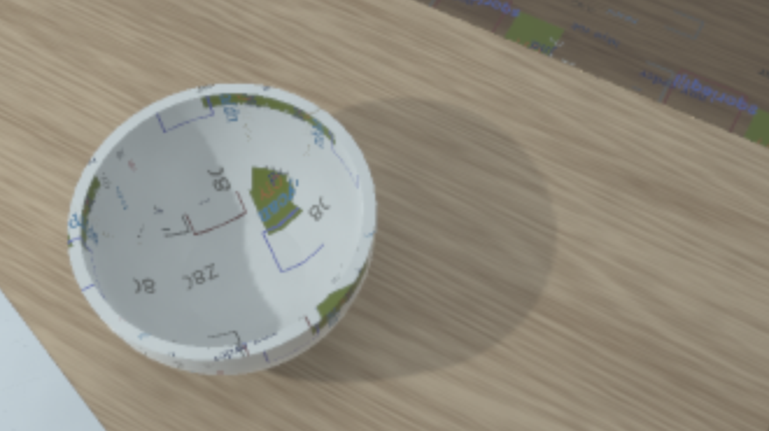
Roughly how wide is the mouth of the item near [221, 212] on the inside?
11.2 cm
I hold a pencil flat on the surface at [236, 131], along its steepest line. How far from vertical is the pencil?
17 deg
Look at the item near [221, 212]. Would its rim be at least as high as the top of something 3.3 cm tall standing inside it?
yes
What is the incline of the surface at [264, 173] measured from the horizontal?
51 deg
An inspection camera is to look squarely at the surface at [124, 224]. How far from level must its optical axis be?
26 deg
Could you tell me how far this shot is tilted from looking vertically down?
27 deg
